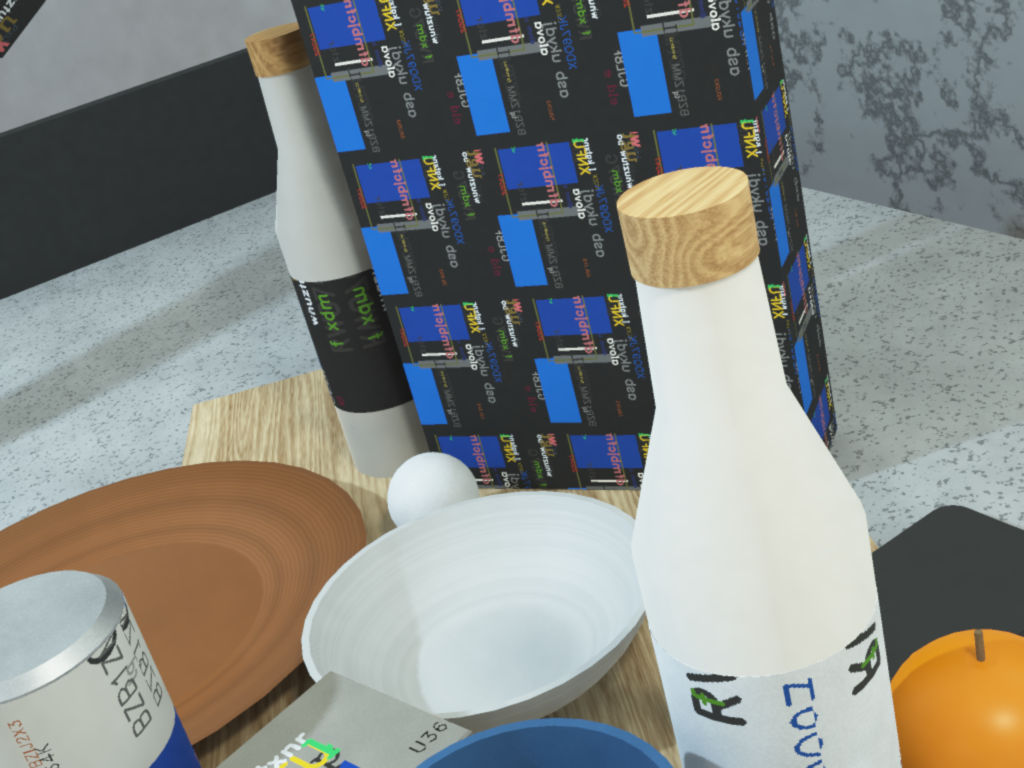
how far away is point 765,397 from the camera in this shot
approx. 30.9 cm
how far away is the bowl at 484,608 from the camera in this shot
approx. 56.8 cm
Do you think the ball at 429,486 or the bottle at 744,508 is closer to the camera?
the bottle
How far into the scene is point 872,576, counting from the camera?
approx. 33.5 cm
